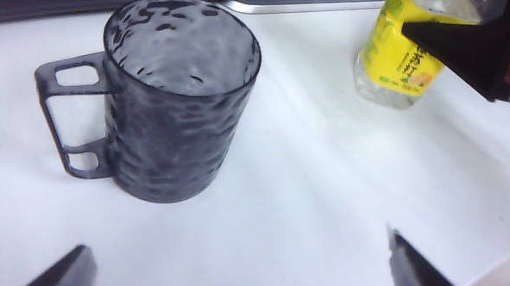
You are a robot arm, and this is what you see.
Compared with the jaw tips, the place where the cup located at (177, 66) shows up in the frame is higher.
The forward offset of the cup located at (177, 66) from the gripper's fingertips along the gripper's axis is 12cm.
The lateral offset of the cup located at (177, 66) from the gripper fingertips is 4cm to the left.
